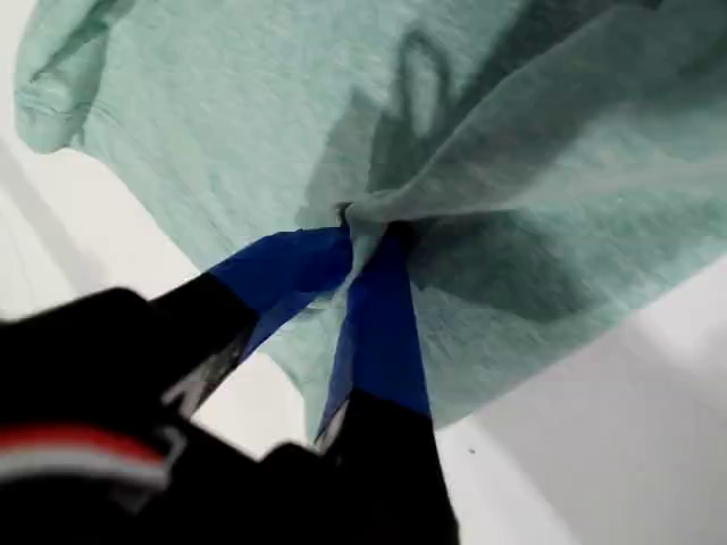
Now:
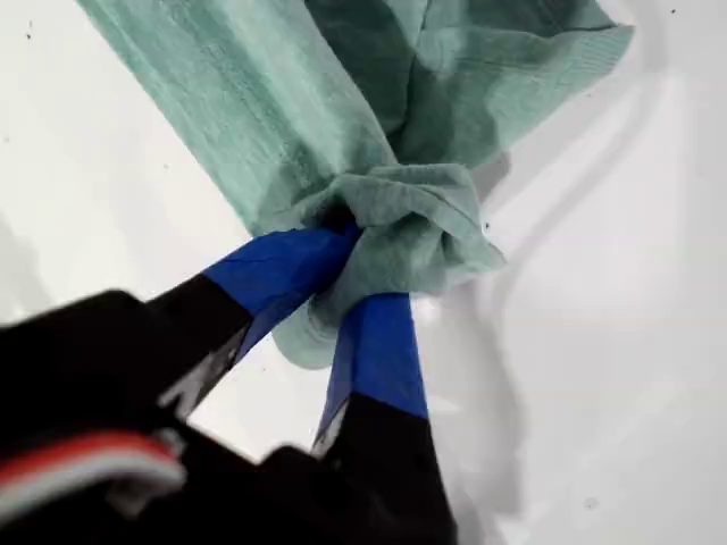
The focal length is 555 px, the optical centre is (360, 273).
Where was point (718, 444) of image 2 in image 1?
out of view
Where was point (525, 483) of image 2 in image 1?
out of view
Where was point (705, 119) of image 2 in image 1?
out of view
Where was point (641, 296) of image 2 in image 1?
out of view
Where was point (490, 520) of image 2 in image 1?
out of view
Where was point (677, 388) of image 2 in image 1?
out of view
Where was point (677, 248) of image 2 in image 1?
out of view
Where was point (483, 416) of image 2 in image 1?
out of view
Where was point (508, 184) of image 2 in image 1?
out of view
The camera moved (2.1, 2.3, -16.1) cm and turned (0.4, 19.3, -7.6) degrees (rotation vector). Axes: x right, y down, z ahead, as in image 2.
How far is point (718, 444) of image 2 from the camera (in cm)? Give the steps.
Match in image 1: out of view, so can't triangulate
Depth by eye ≈ 24.4 cm
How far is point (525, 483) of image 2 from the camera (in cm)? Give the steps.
Match in image 1: out of view, so can't triangulate
Depth by eye ≈ 28.3 cm
